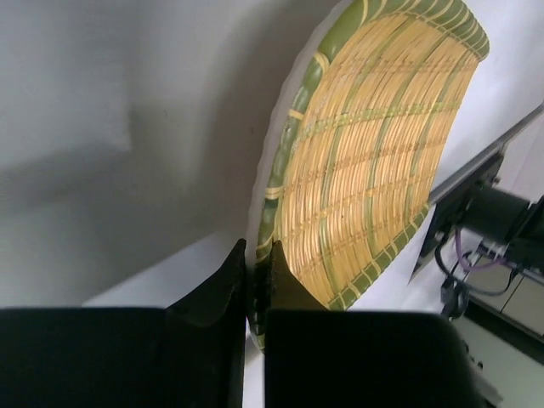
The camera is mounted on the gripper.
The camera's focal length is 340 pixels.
I want to know how far point [412, 162] is from the camera. Give it in inches. Number only.

9.6

Point [242, 272] further away than point [479, 40]?

no

When you look at this photo, can you tell me which of the two, point [140, 285] or point [97, 105], is positioned farther away from the camera that took it?

point [140, 285]

How far into the scene is point [361, 193], counting from the camera, in inches? Number only.

8.3

what is distance between point [97, 105] and point [479, 40]
Give it in inches. Number only.

9.0

Would you say point [404, 263] lies more than 8.9 in from where the camera is?

yes

